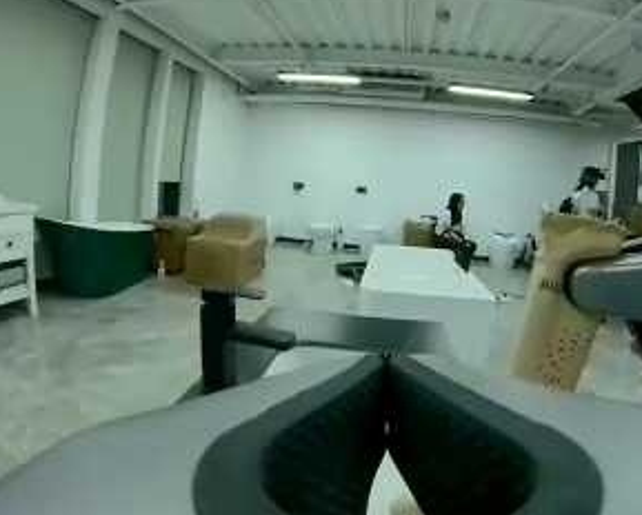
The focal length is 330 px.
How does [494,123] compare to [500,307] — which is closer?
[500,307]

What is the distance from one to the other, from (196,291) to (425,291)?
2459 millimetres

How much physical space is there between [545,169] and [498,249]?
1484mm

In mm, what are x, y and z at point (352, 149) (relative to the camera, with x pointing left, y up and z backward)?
(-464, 1692, -5071)

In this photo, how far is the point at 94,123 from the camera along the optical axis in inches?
123.49

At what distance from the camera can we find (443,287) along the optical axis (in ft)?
6.693

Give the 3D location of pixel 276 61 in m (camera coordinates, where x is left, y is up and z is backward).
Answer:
(0.739, 2.840, -4.414)

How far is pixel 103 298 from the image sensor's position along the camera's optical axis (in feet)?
9.958

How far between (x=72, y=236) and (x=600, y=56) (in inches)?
245.50

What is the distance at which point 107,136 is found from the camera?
11.810 feet

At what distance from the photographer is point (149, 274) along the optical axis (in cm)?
387.5

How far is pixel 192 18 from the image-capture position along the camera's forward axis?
3600mm

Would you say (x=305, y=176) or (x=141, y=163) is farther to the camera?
(x=305, y=176)

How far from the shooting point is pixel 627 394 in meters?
1.678

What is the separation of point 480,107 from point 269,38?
10.870 feet

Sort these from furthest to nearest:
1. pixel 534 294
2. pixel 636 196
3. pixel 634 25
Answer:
pixel 636 196 > pixel 634 25 > pixel 534 294

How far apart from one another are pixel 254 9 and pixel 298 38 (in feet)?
2.904

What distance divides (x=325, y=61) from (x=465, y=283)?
3793mm

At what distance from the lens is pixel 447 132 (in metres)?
4.628

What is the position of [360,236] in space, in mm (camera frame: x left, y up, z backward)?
(-629, 328, -5313)

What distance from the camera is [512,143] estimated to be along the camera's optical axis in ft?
14.383

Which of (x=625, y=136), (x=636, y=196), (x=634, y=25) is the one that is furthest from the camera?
(x=625, y=136)
